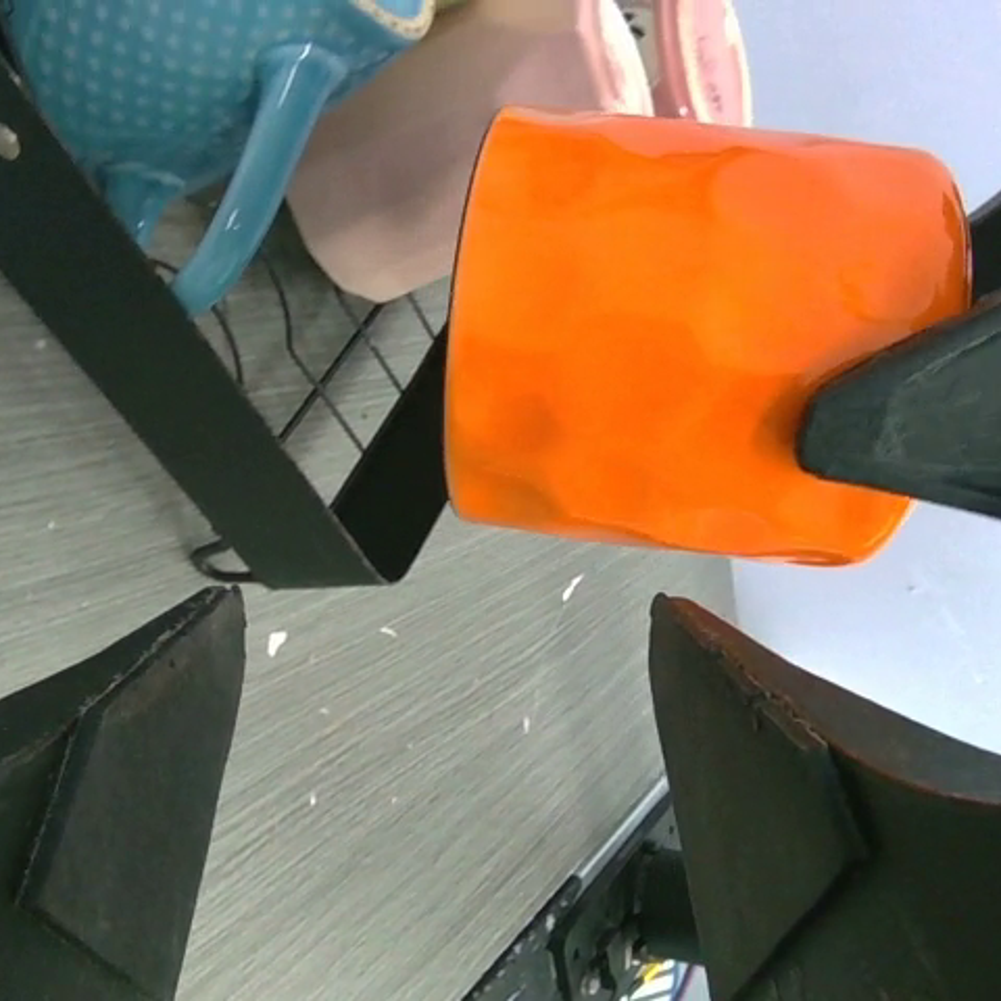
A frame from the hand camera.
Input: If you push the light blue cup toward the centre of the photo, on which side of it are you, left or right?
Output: left
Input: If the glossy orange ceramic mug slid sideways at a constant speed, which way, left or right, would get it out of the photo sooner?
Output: right
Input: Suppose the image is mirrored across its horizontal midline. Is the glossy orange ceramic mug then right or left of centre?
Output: right
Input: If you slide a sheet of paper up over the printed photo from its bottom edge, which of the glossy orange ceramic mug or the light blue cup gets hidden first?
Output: the glossy orange ceramic mug
